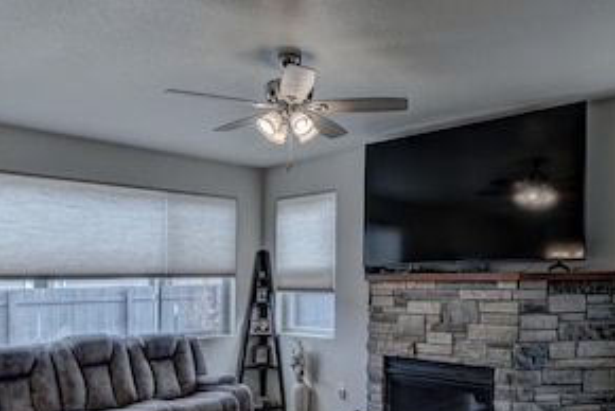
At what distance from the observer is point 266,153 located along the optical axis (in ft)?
19.3

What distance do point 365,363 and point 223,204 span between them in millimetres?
2274

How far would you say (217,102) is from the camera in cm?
428

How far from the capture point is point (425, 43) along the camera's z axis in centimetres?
318

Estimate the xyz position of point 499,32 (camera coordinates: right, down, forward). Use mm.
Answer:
(971, -848, 3017)

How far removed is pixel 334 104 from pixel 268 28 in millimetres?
479

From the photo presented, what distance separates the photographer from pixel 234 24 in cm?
300

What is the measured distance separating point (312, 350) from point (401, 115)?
2.62 meters

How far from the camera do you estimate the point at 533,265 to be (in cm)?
431

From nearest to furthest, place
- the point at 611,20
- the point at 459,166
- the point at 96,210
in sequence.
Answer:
1. the point at 611,20
2. the point at 459,166
3. the point at 96,210

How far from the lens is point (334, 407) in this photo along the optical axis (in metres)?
5.63

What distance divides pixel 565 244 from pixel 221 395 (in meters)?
3.05

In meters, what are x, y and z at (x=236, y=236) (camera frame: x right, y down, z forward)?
(-0.74, 0.36, 6.39)

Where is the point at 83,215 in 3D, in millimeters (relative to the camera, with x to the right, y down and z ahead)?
(-1918, 117, 5322)

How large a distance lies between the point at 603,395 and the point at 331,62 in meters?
2.81

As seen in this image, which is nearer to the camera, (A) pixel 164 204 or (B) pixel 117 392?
(B) pixel 117 392

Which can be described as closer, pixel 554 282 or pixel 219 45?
pixel 219 45

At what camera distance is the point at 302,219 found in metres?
6.18

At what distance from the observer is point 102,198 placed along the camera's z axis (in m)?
5.47

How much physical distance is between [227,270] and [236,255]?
19 centimetres

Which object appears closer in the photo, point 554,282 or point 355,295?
point 554,282

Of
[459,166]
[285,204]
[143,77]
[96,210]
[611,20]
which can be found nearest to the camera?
[611,20]

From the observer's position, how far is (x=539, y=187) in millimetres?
4025
